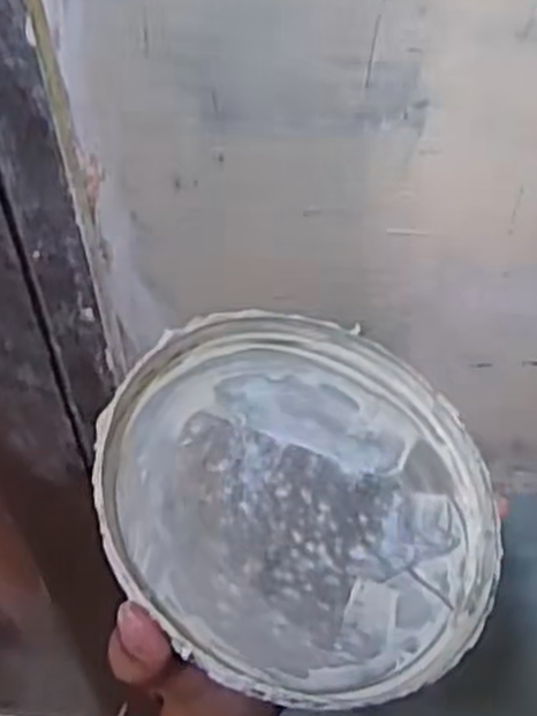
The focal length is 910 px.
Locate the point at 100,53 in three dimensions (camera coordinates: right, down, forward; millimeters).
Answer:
(-66, -120, 365)

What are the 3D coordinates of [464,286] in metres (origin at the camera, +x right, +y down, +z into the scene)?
(0.096, -0.035, 0.439)

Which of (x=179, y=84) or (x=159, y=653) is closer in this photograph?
(x=159, y=653)

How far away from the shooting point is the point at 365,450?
361 millimetres

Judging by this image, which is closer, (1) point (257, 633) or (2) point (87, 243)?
(1) point (257, 633)

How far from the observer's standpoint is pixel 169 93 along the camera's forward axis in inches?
14.83

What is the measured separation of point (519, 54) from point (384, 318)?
0.157m

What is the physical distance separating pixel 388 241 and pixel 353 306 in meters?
0.045

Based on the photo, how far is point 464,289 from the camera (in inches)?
17.38

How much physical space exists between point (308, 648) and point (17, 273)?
0.895ft

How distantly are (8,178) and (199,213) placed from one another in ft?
0.298

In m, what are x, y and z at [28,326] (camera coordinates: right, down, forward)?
(-0.134, -0.017, 0.518)

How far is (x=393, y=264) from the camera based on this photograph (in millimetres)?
435

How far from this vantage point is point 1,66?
379 mm

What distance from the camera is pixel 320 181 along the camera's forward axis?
0.403 m

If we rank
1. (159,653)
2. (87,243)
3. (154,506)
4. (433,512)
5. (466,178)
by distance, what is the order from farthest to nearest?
(87,243) > (466,178) > (433,512) > (154,506) > (159,653)

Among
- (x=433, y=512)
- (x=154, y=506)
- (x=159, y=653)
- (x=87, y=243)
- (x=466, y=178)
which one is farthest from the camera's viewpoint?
(x=87, y=243)

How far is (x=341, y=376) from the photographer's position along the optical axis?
14.83 inches

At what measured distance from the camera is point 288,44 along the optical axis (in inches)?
13.91

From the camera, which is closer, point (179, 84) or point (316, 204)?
point (179, 84)

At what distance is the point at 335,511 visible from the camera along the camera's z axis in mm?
340

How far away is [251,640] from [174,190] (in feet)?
0.677

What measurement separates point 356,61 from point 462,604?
8.35 inches
